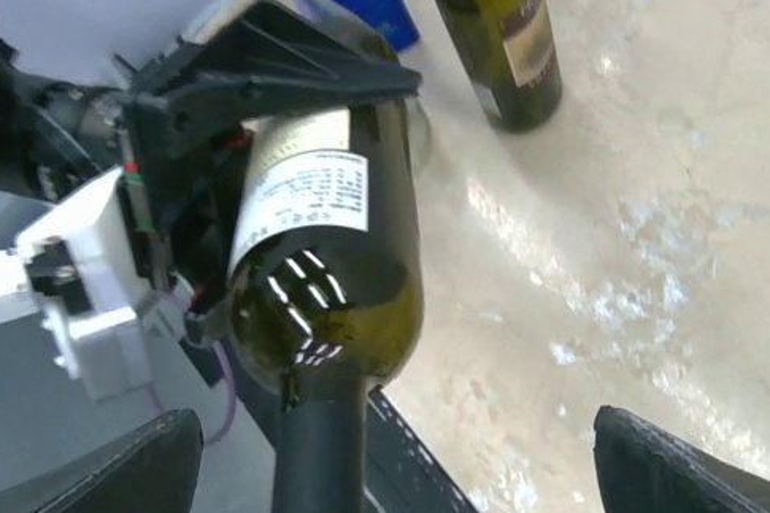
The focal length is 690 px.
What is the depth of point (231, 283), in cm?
24.7
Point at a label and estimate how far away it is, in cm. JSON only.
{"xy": [308, 192], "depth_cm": 25.1}
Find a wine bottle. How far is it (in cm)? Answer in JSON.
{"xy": [327, 283], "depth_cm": 23.5}
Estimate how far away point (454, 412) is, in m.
0.603
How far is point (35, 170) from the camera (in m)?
0.304
